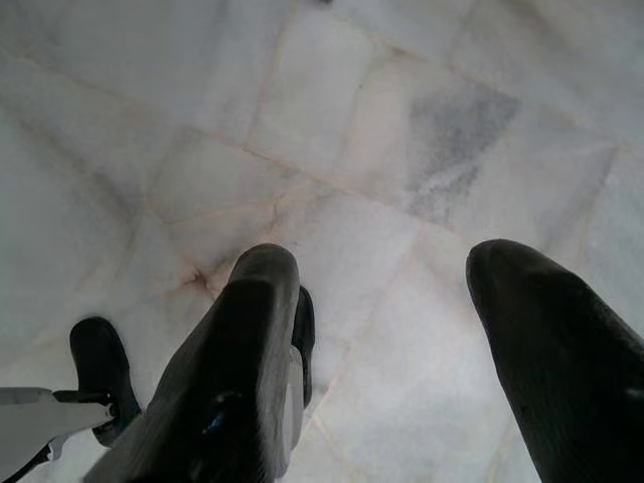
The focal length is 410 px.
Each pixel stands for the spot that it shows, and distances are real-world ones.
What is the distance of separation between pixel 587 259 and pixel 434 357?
1.015ft

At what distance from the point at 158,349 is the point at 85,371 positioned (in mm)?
107

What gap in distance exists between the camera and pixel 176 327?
2.131ft

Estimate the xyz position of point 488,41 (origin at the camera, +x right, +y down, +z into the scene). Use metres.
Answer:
(0.288, -0.342, 0.710)

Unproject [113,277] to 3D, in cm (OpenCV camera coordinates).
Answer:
(-33.9, 6.6, 64.5)

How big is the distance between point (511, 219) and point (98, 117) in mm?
704

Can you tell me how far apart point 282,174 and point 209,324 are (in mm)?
615

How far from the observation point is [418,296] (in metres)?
0.666

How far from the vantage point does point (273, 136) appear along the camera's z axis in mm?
672

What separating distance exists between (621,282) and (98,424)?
2.647 feet

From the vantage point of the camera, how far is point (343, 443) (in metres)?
0.657

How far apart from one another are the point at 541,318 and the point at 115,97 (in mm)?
741

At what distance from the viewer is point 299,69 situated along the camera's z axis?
68.1 cm

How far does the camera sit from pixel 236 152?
0.667 m

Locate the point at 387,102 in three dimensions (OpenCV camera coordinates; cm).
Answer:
(10.7, -22.8, 68.8)

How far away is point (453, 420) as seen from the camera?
0.661 metres

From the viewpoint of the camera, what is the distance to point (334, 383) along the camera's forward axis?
0.658 m

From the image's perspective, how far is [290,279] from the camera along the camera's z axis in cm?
9.3
